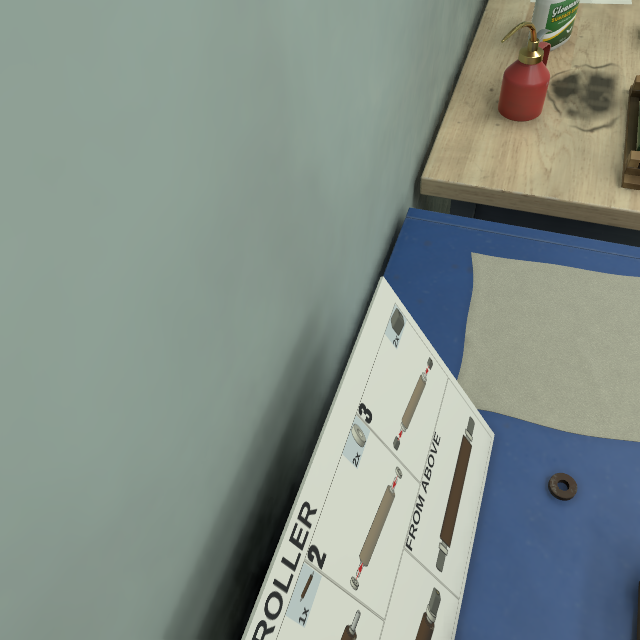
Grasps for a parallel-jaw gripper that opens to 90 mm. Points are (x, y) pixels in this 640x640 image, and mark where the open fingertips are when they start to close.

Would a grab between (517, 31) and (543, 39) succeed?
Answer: Yes

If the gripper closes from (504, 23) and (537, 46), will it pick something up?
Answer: Yes

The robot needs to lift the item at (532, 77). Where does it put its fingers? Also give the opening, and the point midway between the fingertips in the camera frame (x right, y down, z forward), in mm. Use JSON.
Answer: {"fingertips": [[522, 40], [554, 51]], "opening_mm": 62, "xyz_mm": [365, -458, 996]}

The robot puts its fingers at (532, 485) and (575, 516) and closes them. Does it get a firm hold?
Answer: No

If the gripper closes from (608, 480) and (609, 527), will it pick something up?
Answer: No

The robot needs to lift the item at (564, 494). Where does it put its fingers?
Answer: [[539, 474], [584, 502]]

